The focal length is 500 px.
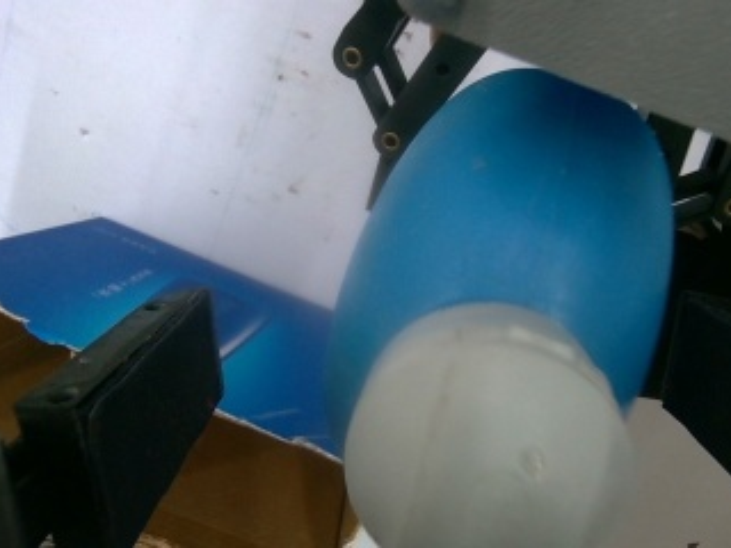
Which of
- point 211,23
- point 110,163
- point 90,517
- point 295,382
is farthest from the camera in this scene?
point 110,163

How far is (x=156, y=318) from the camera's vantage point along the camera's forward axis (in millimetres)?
84

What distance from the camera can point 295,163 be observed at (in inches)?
14.06

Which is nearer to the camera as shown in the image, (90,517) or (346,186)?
(90,517)

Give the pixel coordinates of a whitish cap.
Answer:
(489,455)

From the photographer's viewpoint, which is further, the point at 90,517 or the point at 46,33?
the point at 46,33

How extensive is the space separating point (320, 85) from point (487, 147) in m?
0.290

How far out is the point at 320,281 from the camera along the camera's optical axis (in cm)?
38.1

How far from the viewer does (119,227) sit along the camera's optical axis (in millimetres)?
377

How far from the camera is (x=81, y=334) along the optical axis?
0.237 meters

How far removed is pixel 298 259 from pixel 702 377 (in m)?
0.316

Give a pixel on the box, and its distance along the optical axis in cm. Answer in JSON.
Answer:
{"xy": [133, 284], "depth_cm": 30.3}

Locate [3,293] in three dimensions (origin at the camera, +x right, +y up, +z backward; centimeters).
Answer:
(-17.1, -0.9, -24.3)

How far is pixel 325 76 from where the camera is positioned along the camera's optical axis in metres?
0.339

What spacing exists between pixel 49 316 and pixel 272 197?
0.168 metres

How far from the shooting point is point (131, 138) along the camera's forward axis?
364 millimetres

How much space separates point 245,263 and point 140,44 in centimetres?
16.6

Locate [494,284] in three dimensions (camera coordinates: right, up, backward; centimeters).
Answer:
(2.1, -0.2, -8.1)

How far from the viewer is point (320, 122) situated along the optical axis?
1.141ft
